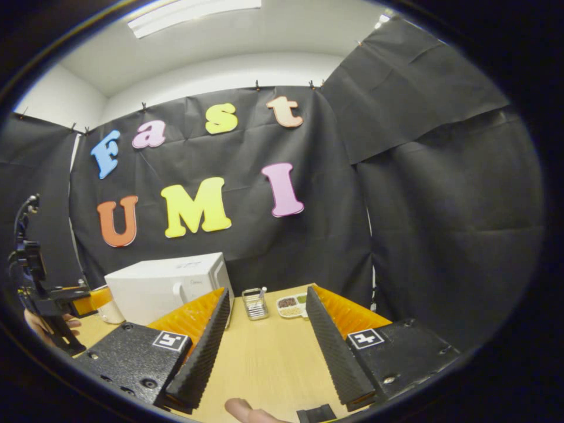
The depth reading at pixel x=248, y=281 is 92.2cm.
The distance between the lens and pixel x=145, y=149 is 86.0cm.
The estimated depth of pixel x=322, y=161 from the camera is 104.4cm.
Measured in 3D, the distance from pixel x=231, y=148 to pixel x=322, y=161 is 51.8cm.
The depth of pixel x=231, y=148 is 96.8cm.
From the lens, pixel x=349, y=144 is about 101.8cm away.
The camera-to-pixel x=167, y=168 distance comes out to 88.5cm.
